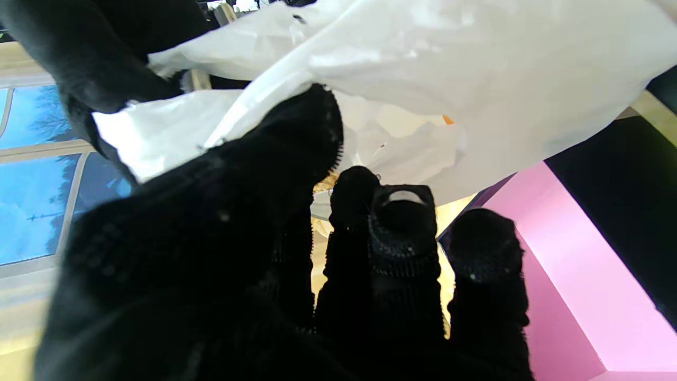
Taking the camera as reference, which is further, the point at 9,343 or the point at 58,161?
the point at 58,161

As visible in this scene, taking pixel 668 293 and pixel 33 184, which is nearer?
pixel 668 293

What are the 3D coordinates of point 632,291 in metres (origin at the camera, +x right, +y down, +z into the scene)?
(0.185, 0.060, 0.176)

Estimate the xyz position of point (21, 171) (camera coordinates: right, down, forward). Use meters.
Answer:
(-0.620, -0.048, 0.560)

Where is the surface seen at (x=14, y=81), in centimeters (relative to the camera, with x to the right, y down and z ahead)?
(-85.2, -30.1, 74.5)

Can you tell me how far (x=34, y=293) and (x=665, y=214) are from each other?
66.6cm

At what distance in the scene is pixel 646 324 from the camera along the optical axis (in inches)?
6.77

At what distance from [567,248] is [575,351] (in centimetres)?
7.4

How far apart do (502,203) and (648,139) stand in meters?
0.092

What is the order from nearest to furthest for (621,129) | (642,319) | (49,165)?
(621,129) < (642,319) < (49,165)

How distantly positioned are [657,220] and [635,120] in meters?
0.068

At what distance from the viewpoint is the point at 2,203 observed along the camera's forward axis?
509 mm

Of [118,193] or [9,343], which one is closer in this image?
[9,343]

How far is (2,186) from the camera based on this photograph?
1.751 ft

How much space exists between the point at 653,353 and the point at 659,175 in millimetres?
120

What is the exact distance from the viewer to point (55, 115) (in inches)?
26.76

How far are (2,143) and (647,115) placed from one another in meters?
0.999

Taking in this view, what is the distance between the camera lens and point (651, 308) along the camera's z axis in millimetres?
168

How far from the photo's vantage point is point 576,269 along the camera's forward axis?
210 millimetres

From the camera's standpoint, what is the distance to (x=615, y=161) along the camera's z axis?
0.136 m

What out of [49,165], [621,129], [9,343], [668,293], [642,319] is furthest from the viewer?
[49,165]

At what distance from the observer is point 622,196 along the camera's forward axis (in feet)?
0.410

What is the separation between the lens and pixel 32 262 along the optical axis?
44.3 cm
